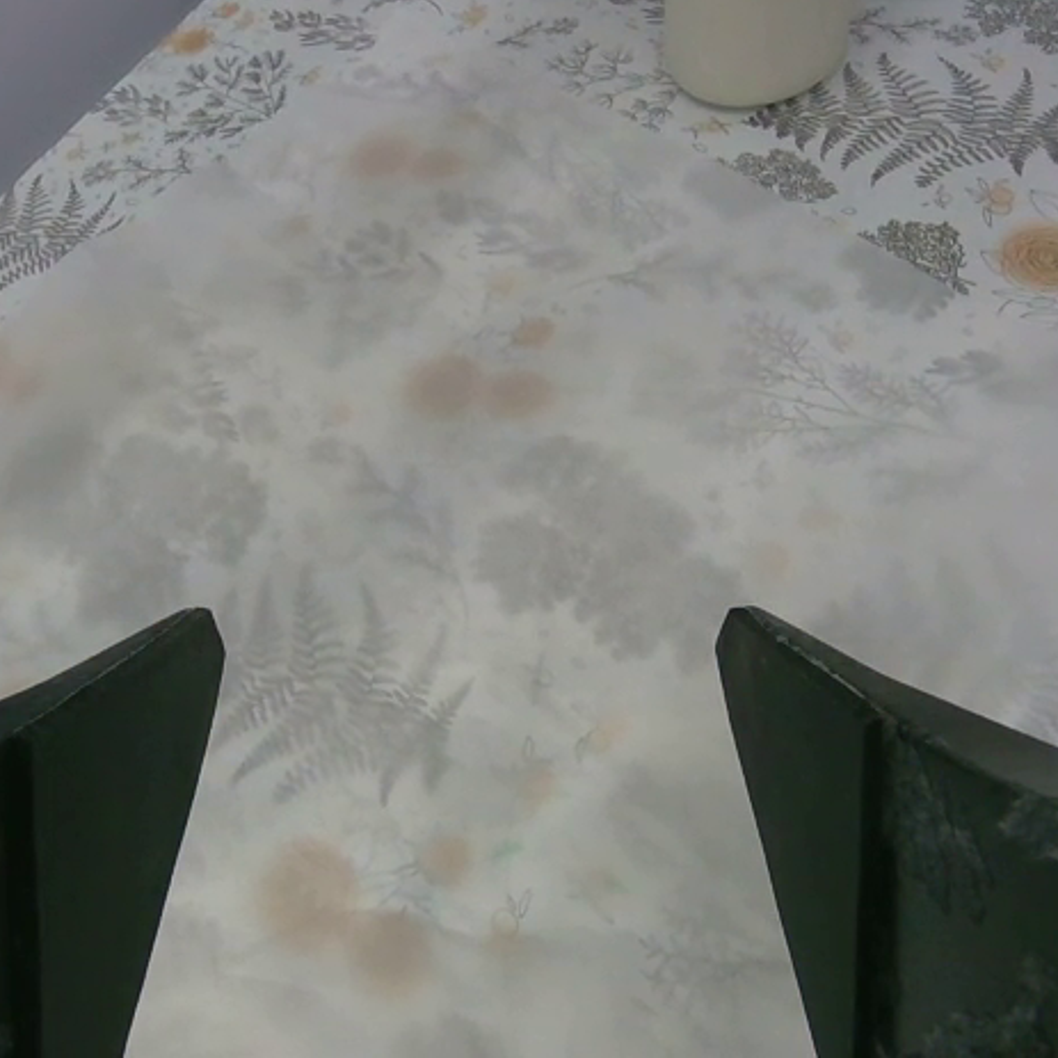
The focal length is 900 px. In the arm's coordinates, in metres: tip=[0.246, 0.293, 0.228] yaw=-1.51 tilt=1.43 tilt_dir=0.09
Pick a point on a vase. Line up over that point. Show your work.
Vase: pixel (757, 19)
Spot straight below the gripper: (608, 873)
Offset right in the picture ≈ 0.117 m
Offset up in the picture ≈ 0.383 m
Picture right, in the arm's axes = (cos(yaw), sin(yaw)) = (cos(-1.51), sin(-1.51)) = (0.061, -0.998)
Picture up, in the arm's axes = (-sin(yaw), cos(yaw)) = (0.998, 0.061)
Move = offset right · picture right + offset up · picture up = 0.117 · (0.061, -0.998) + 0.383 · (0.998, 0.061) = (0.389, -0.093) m
New position = tip + move = (0.246, 0.293) + (0.389, -0.093) = (0.635, 0.200) m
Distance to move = √(0.389² + (-0.093)²) = 0.400 m
Lined up before moving (within 0.02 m)? 0.400 ≥ 0.02, so no
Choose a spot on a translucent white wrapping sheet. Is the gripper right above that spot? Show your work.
Translucent white wrapping sheet: pixel (487, 419)
Spot straight below the gripper: (608, 873)
Offset right in the picture ≈ -0.039 m
Offset up in the picture ≈ 0.206 m
Picture right, in the arm's axes = (cos(yaw), sin(yaw)) = (cos(-1.51), sin(-1.51)) = (0.061, -0.998)
Picture up, in the arm's axes = (-sin(yaw), cos(yaw)) = (0.998, 0.061)
Move = offset right · picture right + offset up · picture up = -0.039 · (0.061, -0.998) + 0.206 · (0.998, 0.061) = (0.203, 0.051) m
New position = tip + move = (0.246, 0.293) + (0.203, 0.051) = (0.449, 0.344) m
Distance to move = √(0.203² + 0.051²) = 0.209 m
Lined up (within 0.02 m)? 0.209 ≥ 0.02, so no
